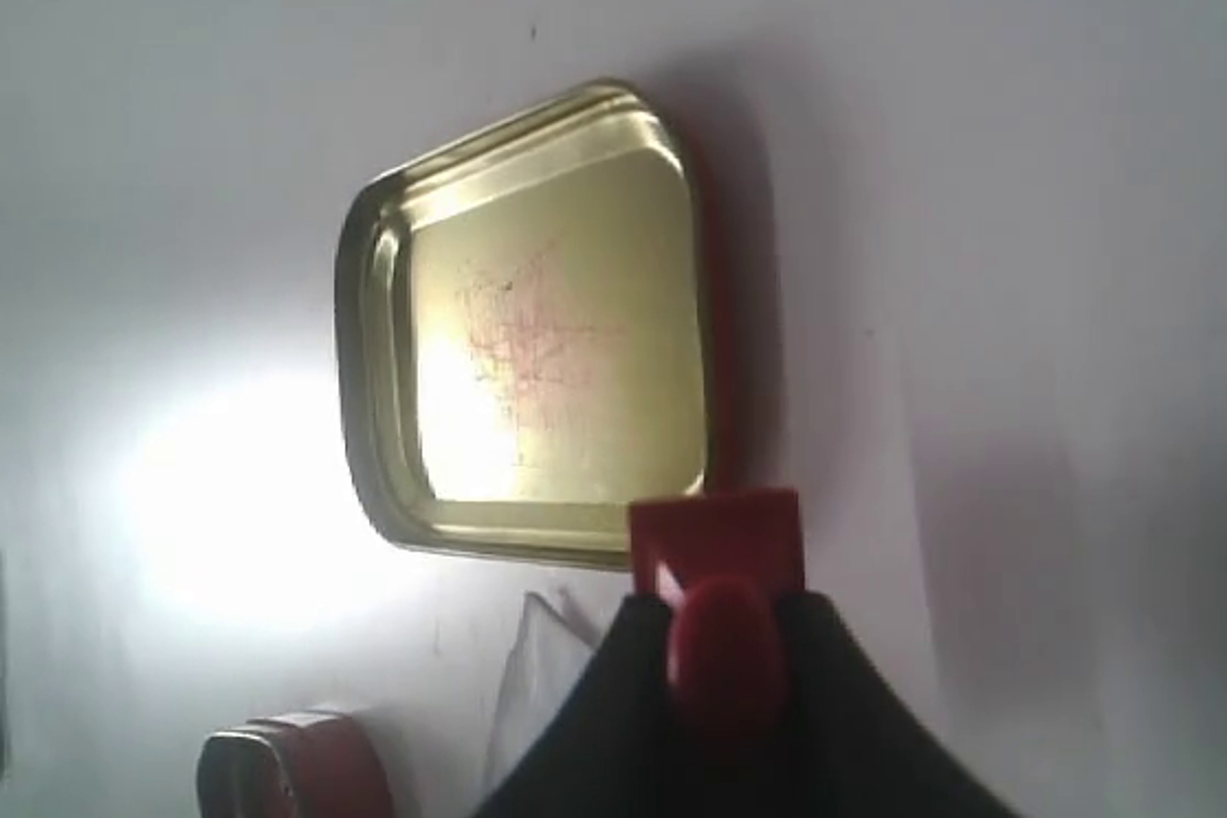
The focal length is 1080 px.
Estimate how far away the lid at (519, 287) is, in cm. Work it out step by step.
Actual size ≈ 9.1 cm
Edge pixels: (509, 120), (536, 557)
Size in pixels = √((536 - 509)² + (557 - 120)²) = 438 px
Distance = focal length · actual size / size in pixels = 1080 · 9.1 / 438 = 22.4 cm
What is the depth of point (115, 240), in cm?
43.9
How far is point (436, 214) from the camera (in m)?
0.252
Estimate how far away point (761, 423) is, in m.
0.183
